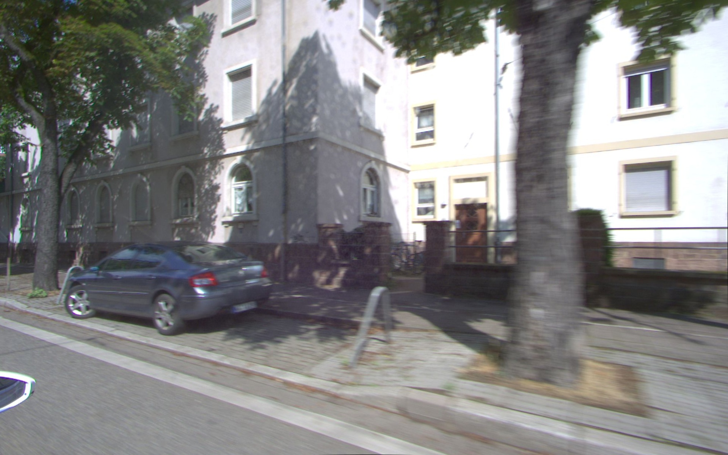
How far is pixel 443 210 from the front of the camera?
14710mm

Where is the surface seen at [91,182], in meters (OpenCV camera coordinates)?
(-12.88, -2.38, 17.55)

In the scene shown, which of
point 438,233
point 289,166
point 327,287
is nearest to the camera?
point 438,233

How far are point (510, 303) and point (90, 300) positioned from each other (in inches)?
320

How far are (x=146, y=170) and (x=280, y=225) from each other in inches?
302

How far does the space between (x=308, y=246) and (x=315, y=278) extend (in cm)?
91

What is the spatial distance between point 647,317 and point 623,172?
24.1ft

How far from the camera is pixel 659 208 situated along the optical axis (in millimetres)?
11332

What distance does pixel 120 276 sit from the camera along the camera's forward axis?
6.55 metres

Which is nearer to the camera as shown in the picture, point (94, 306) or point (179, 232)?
point (94, 306)

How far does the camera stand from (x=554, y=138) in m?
3.33

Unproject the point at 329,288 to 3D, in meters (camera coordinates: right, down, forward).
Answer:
(-0.92, 1.37, 9.84)

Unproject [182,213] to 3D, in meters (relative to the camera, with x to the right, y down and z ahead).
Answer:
(-6.91, -0.76, 14.11)

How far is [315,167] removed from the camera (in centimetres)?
1046

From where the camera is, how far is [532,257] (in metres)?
3.42

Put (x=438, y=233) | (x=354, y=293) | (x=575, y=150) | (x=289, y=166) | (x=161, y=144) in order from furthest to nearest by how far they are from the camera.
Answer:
(x=161, y=144) → (x=289, y=166) → (x=354, y=293) → (x=438, y=233) → (x=575, y=150)

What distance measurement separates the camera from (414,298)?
322 inches

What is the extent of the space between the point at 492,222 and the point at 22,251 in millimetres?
26398

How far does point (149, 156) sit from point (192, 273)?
11546mm

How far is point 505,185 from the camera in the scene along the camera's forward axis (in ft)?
44.3

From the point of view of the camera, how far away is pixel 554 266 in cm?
334
